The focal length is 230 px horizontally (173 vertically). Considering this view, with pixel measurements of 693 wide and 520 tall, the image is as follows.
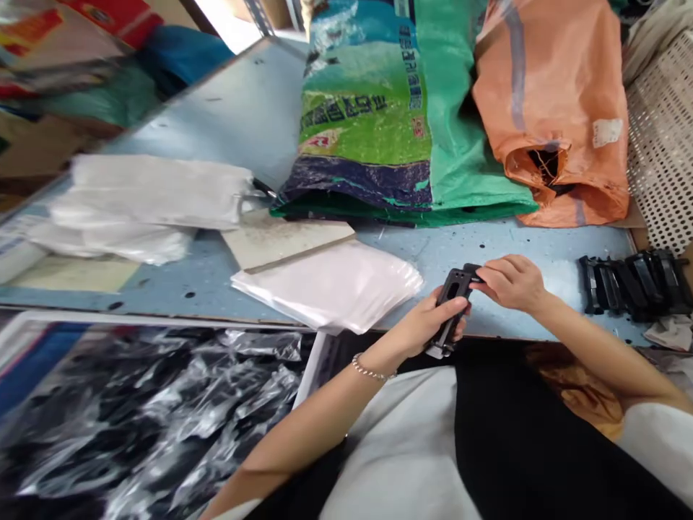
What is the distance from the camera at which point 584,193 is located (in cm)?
40.7

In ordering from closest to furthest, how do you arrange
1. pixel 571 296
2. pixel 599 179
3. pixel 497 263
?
pixel 497 263, pixel 571 296, pixel 599 179

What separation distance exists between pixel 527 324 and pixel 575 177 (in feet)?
1.702

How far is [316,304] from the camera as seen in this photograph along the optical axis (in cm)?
45.7

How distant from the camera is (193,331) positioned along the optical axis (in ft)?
3.039

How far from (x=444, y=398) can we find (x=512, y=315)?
0.707ft

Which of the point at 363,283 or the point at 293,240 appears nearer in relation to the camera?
the point at 363,283

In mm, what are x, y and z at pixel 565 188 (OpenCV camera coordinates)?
(527, -255, 421)

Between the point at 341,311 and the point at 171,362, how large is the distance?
0.648 m

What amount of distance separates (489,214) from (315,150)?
402 mm

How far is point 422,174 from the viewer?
44.5 cm

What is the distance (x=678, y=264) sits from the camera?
0.211 meters

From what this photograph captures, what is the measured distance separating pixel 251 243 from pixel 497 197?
471 millimetres

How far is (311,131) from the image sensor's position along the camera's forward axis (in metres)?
0.648

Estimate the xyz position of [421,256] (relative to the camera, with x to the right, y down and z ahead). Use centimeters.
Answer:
(14.0, -1.0, 46.2)

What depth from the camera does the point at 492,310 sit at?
37.3 centimetres

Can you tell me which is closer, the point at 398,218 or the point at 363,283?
the point at 363,283

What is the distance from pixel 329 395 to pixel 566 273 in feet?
1.624

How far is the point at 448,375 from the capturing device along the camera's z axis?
0.382 m

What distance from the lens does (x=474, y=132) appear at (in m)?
0.463

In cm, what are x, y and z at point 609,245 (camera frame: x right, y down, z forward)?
(59.6, -4.9, 34.4)

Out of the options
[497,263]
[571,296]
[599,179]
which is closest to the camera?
[497,263]

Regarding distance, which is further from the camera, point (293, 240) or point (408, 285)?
point (293, 240)
